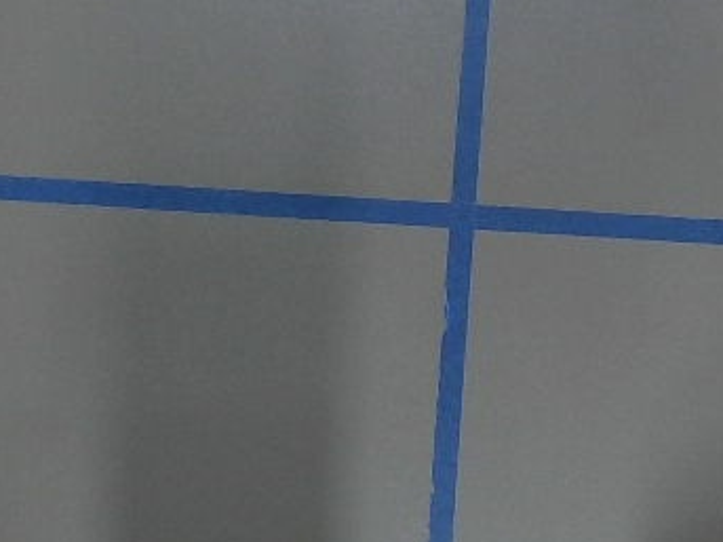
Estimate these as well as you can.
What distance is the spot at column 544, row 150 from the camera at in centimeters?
39.0 centimeters.
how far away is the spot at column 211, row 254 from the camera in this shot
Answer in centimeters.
40.0 centimeters.
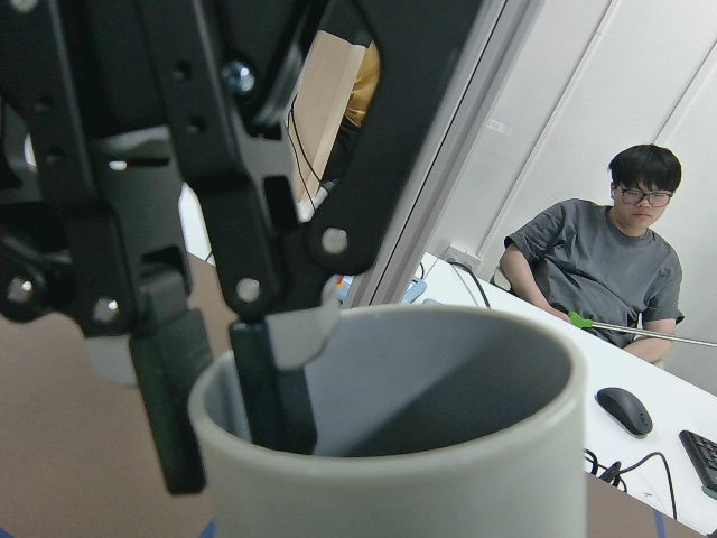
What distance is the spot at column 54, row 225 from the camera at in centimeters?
12.2 centimeters.
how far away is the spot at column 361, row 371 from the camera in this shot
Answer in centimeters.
14.9 centimeters.
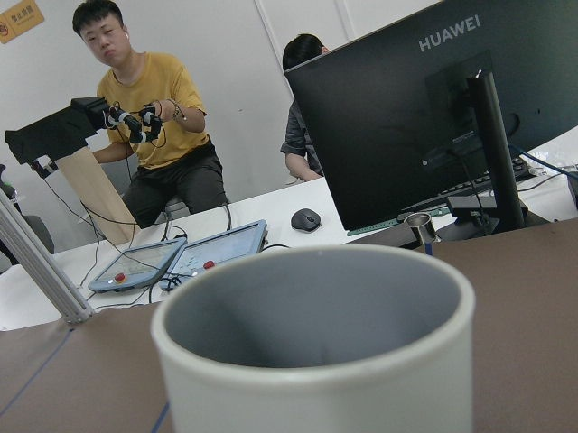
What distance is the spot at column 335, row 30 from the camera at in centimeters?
233.8 centimeters.
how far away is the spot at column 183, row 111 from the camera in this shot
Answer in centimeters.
182.7 centimeters.
